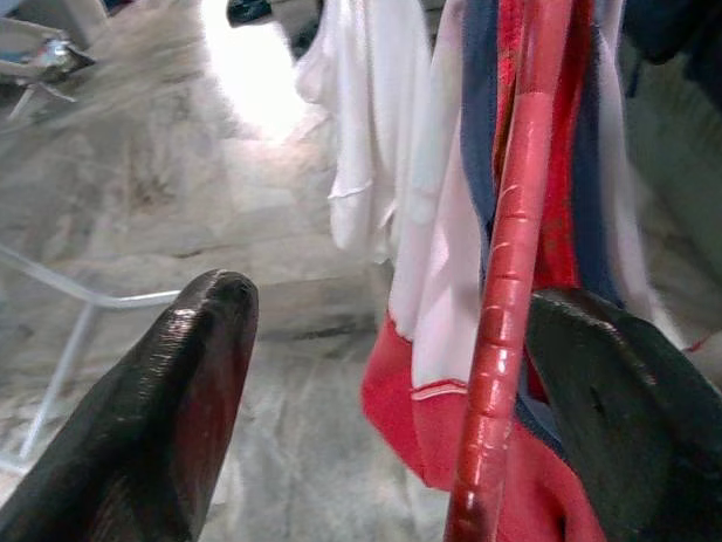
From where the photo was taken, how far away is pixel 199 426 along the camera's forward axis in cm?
6.7

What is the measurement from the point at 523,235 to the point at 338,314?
3.046 feet

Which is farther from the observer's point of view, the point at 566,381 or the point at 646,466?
the point at 566,381

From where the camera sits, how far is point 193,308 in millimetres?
76

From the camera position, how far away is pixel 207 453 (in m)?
0.071

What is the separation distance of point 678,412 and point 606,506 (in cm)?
2.3

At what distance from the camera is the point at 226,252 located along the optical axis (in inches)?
46.18

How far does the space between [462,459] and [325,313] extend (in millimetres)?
939

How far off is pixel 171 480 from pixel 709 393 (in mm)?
71

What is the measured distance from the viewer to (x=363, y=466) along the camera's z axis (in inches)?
32.09

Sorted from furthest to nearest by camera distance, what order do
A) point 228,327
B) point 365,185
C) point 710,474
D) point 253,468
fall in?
point 253,468, point 365,185, point 228,327, point 710,474

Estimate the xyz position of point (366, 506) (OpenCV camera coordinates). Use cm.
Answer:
(1.0, 38.5, 77.8)

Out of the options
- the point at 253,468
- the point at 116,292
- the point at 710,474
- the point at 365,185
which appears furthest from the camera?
the point at 116,292

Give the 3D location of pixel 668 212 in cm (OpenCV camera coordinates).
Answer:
(67.1, -12.8, 103.6)

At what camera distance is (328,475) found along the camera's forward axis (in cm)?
81.1

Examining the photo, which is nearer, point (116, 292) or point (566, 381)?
point (566, 381)

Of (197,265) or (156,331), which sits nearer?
(156,331)

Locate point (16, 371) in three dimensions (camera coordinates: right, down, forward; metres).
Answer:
(-0.749, 0.219, 1.033)

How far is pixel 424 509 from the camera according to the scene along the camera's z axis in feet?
2.513

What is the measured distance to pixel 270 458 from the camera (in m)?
0.843

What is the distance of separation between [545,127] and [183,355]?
3.45 inches

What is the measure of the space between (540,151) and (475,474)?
66 millimetres

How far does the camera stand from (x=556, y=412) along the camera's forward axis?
0.302 ft
